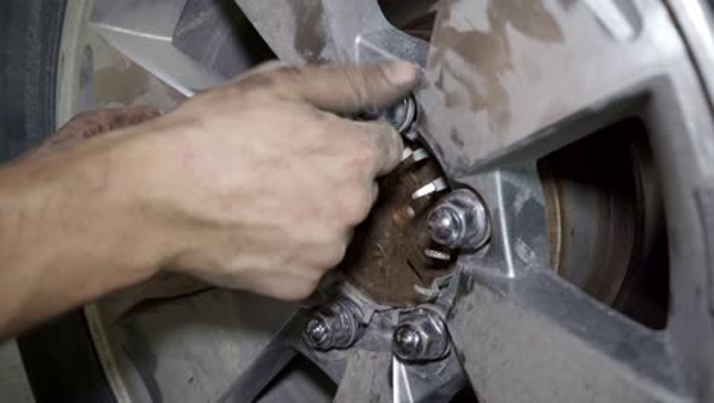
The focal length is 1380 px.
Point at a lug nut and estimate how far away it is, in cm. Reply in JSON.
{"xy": [459, 222], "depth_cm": 64.1}
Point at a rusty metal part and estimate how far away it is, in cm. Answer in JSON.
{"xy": [397, 240], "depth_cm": 70.7}
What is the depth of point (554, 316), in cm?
60.2
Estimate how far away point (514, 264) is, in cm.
63.7
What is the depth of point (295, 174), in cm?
60.4
